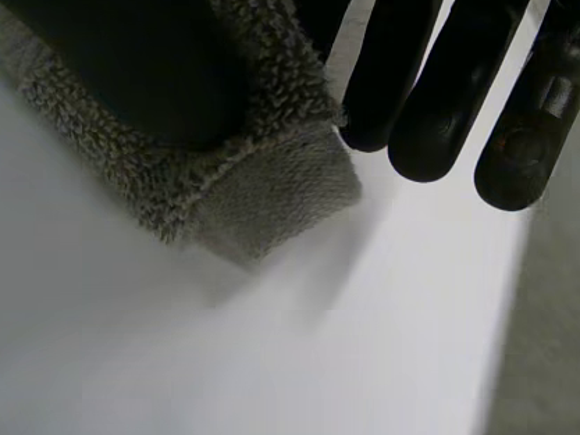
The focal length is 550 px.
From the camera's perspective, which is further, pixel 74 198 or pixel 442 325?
pixel 442 325

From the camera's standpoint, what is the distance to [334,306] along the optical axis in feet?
0.579

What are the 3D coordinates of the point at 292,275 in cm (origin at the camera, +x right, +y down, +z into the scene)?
(0.1, 1.8, 16.8)

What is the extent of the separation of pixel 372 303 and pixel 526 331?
69.5 centimetres

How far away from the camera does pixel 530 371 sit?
0.829m

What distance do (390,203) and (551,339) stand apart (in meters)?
0.689

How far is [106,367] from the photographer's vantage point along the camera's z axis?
125 millimetres

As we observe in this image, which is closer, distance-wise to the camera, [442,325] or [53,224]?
[53,224]

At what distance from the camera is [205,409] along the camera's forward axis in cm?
13.8

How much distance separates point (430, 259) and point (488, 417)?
82.8 centimetres

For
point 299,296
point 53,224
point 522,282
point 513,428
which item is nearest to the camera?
point 53,224

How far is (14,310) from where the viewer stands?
0.116 meters

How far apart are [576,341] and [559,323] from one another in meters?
0.039

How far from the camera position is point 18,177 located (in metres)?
0.122

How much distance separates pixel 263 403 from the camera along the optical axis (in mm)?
150

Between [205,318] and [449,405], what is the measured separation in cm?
11.3

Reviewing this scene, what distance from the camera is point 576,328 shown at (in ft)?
2.448

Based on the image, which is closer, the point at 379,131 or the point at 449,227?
the point at 379,131

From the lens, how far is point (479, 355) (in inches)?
9.07

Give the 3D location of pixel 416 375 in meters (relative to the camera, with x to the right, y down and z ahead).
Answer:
(0.046, 0.057, 0.196)

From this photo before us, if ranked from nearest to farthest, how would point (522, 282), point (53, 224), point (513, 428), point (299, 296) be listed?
point (53, 224) → point (299, 296) → point (522, 282) → point (513, 428)

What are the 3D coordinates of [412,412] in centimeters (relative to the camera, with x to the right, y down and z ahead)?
(4.3, 6.8, 19.0)

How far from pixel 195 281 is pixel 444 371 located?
114mm
